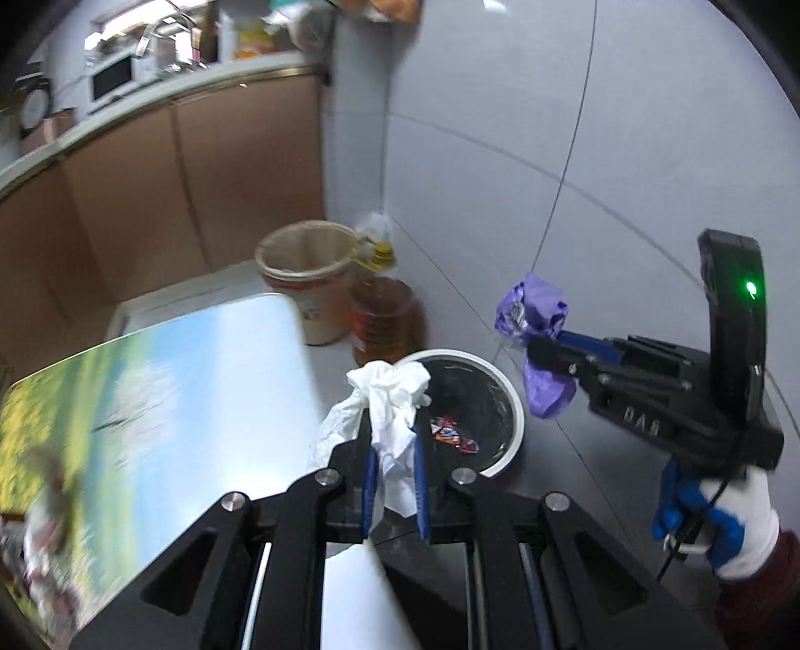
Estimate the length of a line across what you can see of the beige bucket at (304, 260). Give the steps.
Physical size: about 20.8 cm
Opposite edges: (264, 277), (350, 285)
Size in the image = sqrt((350 - 264)^2 + (285 - 277)^2) = 86 px
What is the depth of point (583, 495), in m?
0.364
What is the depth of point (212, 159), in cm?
69.0
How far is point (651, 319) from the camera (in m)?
0.236
